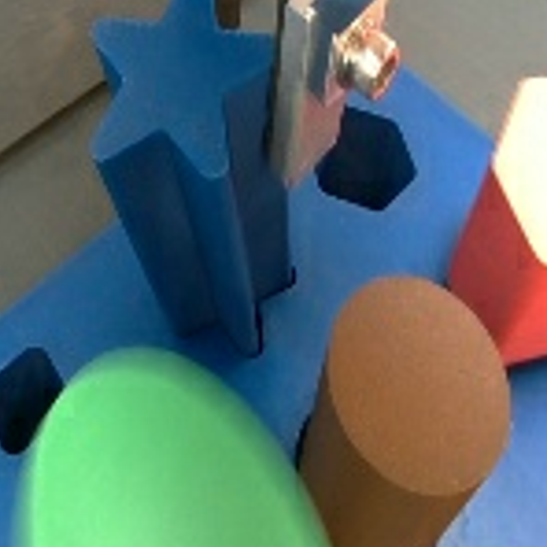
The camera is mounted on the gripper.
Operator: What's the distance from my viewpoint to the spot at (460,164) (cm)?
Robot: approximately 23.4 cm
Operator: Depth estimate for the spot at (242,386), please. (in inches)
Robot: approximately 7.3 in
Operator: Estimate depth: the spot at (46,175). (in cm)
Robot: approximately 27.9 cm
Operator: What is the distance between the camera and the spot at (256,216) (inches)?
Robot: approximately 6.5 in
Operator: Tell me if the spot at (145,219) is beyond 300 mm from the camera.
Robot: no
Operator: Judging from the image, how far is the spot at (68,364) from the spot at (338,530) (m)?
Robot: approximately 0.091 m
